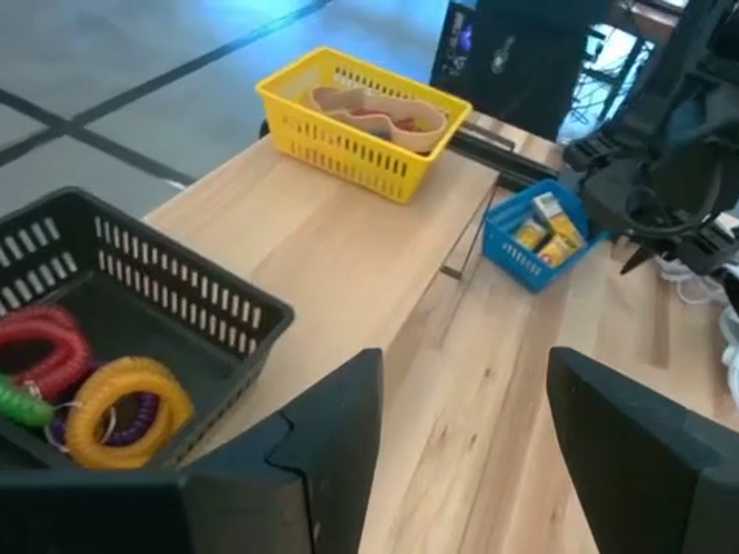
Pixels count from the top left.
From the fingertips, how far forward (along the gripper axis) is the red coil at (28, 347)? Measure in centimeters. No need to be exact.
13cm
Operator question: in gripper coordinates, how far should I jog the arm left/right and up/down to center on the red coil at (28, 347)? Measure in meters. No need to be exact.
left by 0.22m and down by 0.06m
